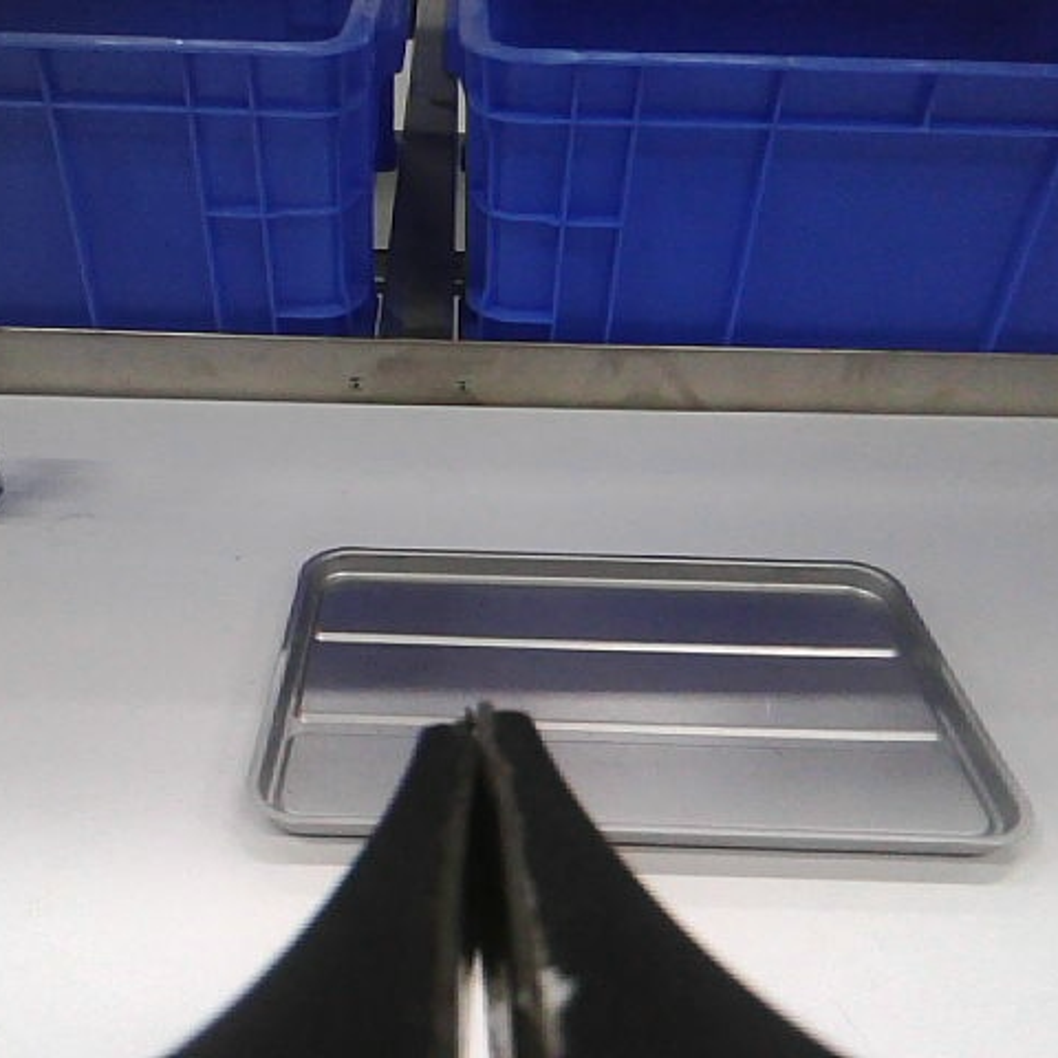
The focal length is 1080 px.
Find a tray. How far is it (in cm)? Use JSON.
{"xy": [642, 783], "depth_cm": 34.5}
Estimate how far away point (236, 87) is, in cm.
48.9
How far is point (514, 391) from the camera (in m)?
0.580
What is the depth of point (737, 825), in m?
0.330
